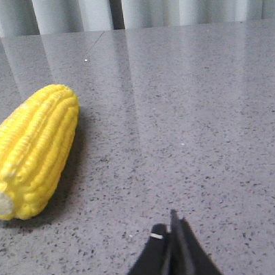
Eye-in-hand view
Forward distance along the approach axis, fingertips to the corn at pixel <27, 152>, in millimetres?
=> 93 mm.
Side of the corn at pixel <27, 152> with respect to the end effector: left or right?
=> Left!
